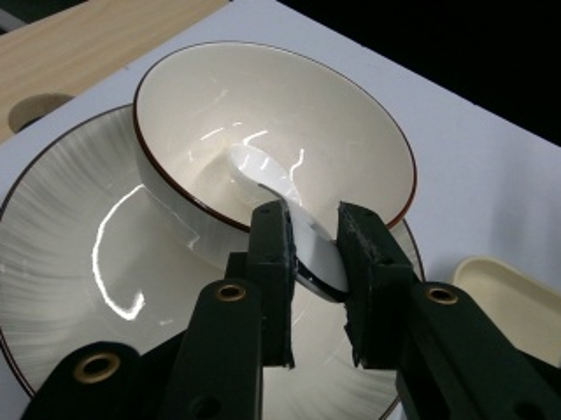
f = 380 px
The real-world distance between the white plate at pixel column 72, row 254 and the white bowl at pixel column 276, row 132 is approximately 11.1cm.
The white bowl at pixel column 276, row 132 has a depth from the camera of 19.6cm.
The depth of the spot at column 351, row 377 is 15.9cm.
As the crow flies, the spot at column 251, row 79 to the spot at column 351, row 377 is 14.5cm.
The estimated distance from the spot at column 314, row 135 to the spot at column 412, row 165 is 5.5cm.
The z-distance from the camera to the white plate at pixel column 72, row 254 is 16.0cm.
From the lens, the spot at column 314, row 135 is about 19.5cm away.
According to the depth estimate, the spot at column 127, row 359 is 5.5cm from the camera.
